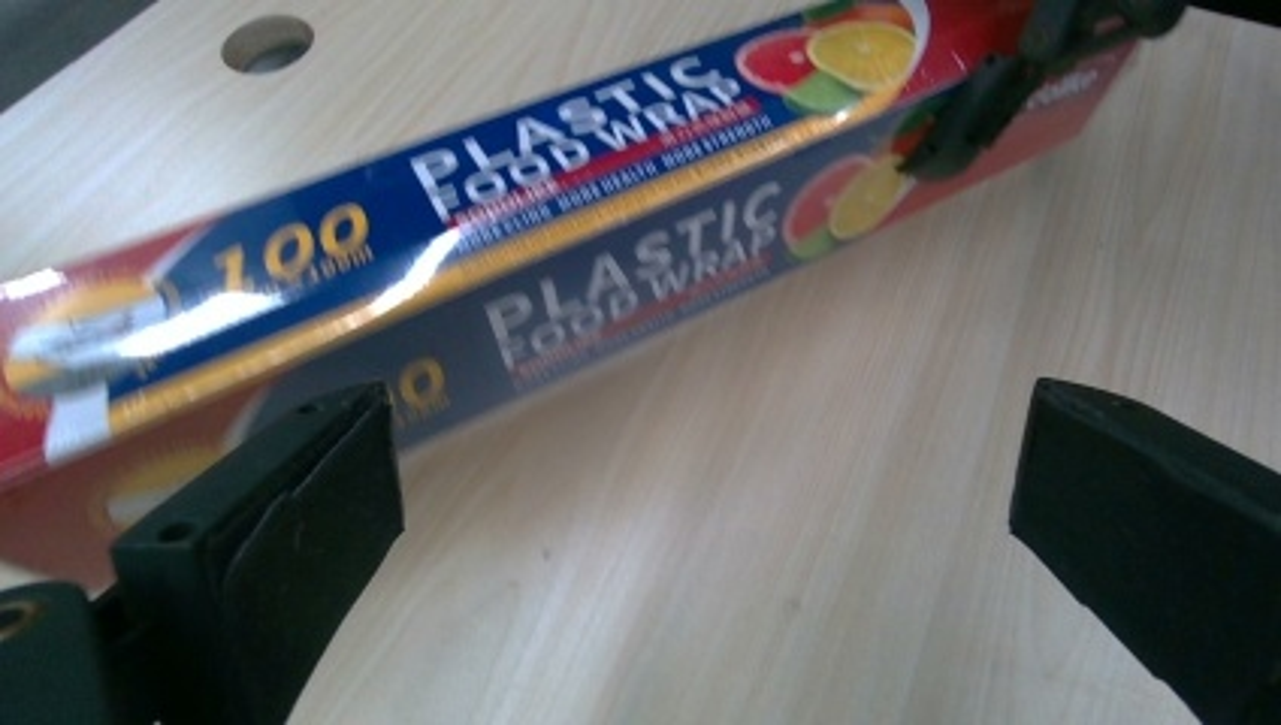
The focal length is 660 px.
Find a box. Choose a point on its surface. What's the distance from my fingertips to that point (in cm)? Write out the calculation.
Where the fingertips would meet: pixel (696, 406), depth ≈ 11.4 cm
Box: pixel (454, 270), depth ≈ 15.1 cm
Forward = object depth − fingertip depth = 15.1 − 11.4 = 3.7 cm
Right of the fingertips ≈ -5.2 cm
Down from the fingertips ≈ -2.9 cm
Total distance = √(forward² + right² + down²) = √(3.7² + (-5.2)² + (-2.9)²) = 7.0 cm
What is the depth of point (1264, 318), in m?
0.27
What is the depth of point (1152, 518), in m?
0.07
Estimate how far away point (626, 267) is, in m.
0.17
